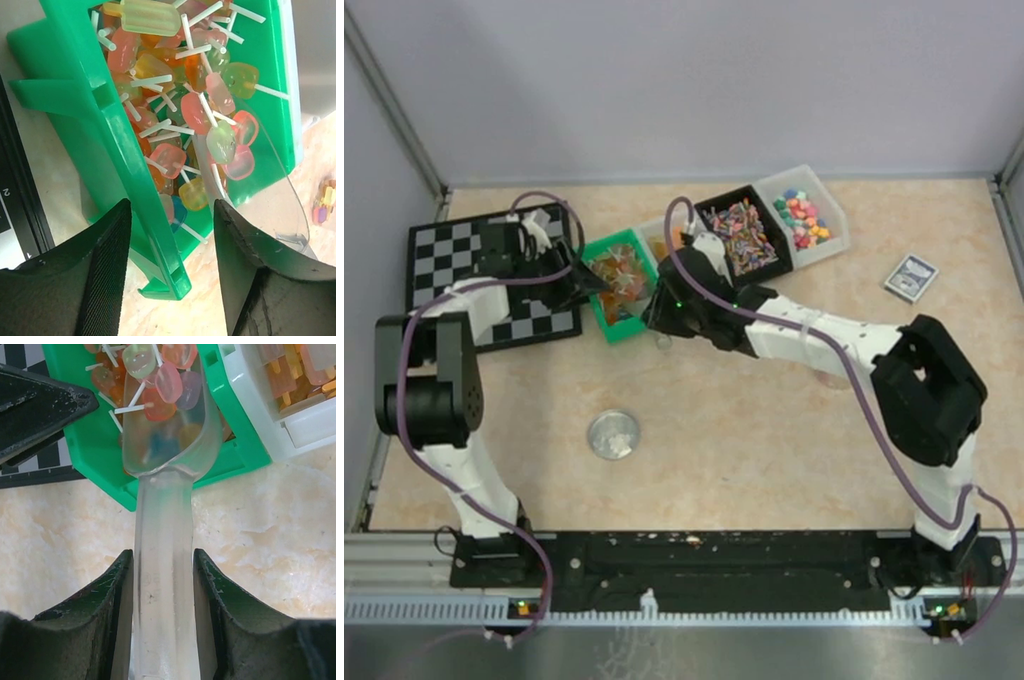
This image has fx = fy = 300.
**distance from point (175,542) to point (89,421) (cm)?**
Measured in 3D, the distance from point (175,542) to point (89,421) is 13.6 cm.

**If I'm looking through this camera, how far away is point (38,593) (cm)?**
In this image, the depth of point (38,593) is roughly 38.6 cm.

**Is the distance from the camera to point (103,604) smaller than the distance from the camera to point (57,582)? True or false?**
True

